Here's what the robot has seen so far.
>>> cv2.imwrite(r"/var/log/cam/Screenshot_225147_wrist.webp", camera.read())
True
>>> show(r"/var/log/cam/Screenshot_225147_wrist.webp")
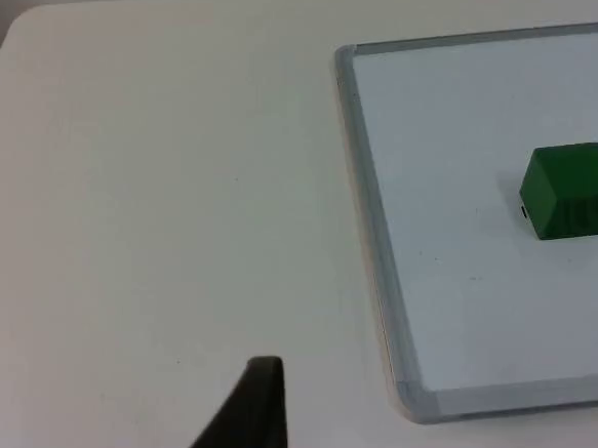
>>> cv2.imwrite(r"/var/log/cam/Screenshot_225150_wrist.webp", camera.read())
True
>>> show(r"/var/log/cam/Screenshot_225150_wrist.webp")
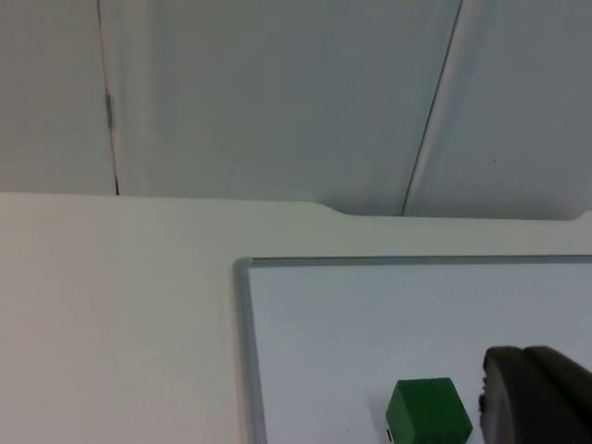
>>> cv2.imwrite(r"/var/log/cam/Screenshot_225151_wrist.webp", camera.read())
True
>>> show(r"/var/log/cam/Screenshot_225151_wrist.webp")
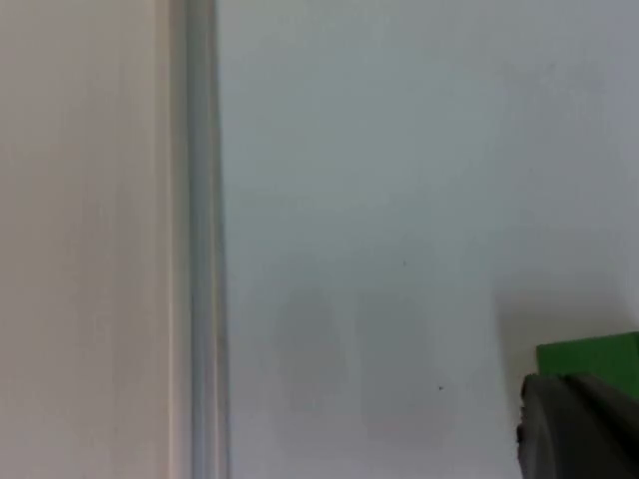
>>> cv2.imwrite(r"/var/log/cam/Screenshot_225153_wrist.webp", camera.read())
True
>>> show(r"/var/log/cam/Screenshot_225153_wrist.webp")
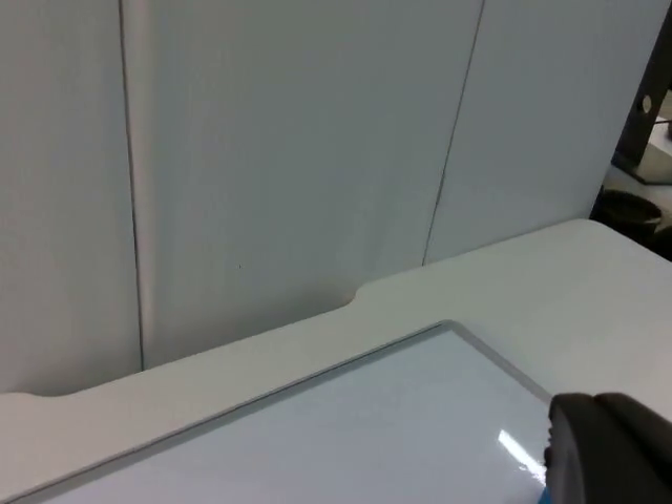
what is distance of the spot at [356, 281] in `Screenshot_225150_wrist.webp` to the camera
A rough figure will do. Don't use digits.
sixty-five centimetres
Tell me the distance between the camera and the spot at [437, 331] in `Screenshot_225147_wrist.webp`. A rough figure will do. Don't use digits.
forty-three centimetres
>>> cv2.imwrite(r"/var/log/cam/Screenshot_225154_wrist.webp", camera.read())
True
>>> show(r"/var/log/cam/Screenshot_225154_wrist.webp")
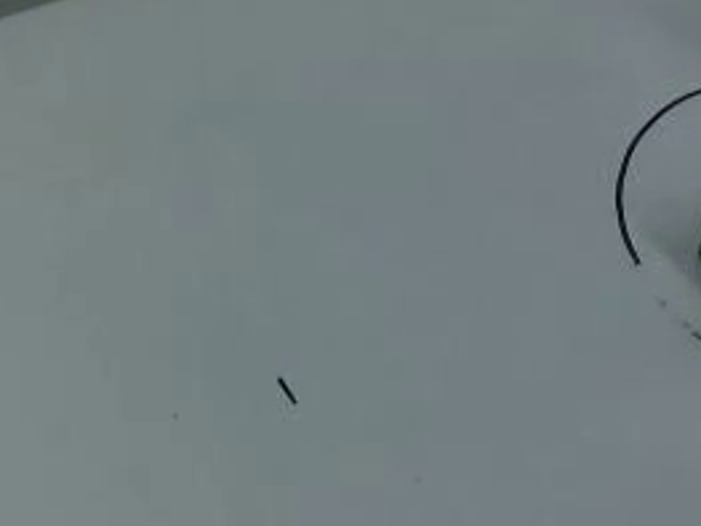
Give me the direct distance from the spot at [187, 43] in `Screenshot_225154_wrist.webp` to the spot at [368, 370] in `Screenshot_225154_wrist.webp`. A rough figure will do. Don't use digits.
eighteen centimetres
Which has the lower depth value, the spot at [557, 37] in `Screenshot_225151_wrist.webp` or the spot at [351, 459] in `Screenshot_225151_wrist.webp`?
the spot at [351, 459] in `Screenshot_225151_wrist.webp`
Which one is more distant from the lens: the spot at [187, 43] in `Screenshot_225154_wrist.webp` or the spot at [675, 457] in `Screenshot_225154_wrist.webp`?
the spot at [187, 43] in `Screenshot_225154_wrist.webp`
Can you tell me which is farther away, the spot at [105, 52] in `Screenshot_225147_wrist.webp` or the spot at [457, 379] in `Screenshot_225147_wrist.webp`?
the spot at [105, 52] in `Screenshot_225147_wrist.webp`
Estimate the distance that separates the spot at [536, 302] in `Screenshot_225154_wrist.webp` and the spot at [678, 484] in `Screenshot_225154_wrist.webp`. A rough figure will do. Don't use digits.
eight centimetres
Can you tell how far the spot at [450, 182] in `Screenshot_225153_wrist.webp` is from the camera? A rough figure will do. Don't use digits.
eighty-five centimetres
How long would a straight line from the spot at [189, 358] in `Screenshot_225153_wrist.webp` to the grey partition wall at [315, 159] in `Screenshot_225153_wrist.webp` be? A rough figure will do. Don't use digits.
twenty-five centimetres
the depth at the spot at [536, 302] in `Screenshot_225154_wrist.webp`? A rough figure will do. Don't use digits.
fifty-four centimetres
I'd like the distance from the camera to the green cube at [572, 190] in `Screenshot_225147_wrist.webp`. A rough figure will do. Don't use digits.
forty-three centimetres
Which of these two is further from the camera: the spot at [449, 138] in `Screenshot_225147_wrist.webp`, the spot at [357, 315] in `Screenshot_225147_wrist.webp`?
the spot at [449, 138] in `Screenshot_225147_wrist.webp`
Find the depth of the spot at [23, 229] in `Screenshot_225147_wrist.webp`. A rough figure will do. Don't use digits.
fifty-one centimetres
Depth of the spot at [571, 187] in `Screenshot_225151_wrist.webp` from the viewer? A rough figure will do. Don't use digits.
twenty-four centimetres
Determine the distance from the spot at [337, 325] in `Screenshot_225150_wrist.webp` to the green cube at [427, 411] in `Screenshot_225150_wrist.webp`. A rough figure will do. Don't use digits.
sixteen centimetres
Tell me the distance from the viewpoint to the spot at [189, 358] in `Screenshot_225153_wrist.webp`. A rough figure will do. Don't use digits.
sixty-eight centimetres
